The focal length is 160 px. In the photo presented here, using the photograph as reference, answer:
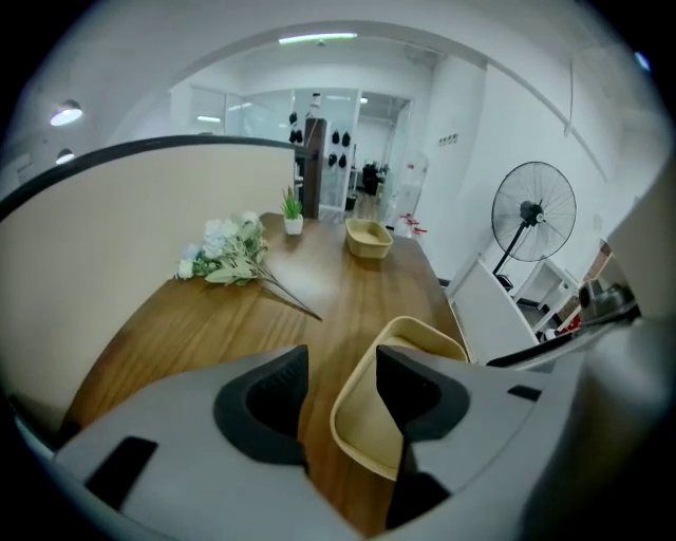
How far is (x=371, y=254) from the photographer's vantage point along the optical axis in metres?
0.40

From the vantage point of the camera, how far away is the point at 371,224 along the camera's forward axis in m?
0.52

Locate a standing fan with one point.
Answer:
(532,211)

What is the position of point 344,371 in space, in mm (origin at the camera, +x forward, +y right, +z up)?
(184, 6, -133)

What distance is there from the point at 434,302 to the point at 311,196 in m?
1.31

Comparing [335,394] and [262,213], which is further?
[262,213]

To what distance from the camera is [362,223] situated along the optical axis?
0.51 metres

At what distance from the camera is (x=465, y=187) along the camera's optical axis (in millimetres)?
1022

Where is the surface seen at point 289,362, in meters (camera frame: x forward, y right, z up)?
(0.083, -0.029, -0.055)

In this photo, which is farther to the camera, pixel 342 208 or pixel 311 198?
pixel 342 208

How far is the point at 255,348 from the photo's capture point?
18.8 centimetres

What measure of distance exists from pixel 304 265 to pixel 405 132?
11.010 feet

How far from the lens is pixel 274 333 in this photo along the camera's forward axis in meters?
0.21

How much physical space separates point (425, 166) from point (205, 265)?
8.302 ft

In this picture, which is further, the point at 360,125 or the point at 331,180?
the point at 360,125

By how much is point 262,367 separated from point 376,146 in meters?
5.76

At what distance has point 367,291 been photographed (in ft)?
1.01

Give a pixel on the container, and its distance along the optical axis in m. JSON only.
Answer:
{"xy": [359, 412], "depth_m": 0.140}

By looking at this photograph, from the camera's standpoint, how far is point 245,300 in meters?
0.25
